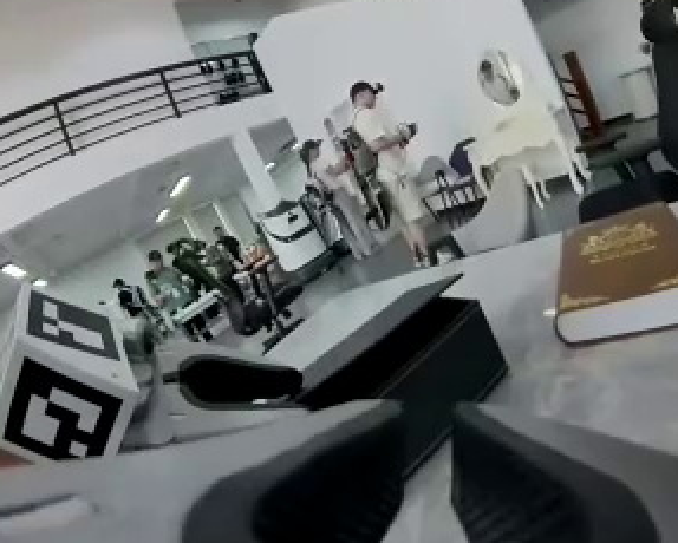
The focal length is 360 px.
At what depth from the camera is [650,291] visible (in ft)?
0.810

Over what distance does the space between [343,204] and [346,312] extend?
4043mm

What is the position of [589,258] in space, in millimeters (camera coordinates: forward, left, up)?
(355, -294, 9)

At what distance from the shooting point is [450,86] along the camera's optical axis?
333.0cm

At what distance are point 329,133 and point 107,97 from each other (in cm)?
317.1

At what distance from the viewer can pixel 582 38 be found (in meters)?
3.545

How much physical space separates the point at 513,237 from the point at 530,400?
2.334ft

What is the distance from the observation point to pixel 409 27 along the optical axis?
3299mm

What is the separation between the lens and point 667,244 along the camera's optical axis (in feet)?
0.919

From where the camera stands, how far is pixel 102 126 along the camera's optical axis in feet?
14.257

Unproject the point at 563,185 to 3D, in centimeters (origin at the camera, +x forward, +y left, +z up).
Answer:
(303.3, -223.1, 84.8)

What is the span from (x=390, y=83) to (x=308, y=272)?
2.603 m

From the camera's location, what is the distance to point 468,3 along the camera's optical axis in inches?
108.65

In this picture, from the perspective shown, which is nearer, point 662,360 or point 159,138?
point 662,360

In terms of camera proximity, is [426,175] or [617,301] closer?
[617,301]

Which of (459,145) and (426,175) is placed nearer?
(459,145)

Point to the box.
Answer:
[383, 345]

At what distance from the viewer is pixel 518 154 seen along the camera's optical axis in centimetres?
288.8
